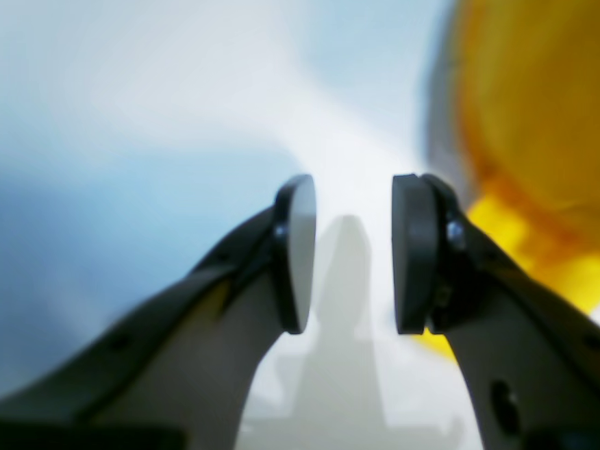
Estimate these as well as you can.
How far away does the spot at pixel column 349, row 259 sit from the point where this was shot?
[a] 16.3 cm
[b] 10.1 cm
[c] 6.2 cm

a

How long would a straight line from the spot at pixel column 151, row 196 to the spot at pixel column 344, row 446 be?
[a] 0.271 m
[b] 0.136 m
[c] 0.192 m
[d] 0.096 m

b

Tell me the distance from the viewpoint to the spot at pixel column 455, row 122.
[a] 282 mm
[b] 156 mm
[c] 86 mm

b

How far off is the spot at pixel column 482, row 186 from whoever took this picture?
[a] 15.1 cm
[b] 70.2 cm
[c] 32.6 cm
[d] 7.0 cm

a

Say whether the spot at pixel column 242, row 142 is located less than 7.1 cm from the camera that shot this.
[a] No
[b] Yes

a

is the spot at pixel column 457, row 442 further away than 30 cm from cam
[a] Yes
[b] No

b

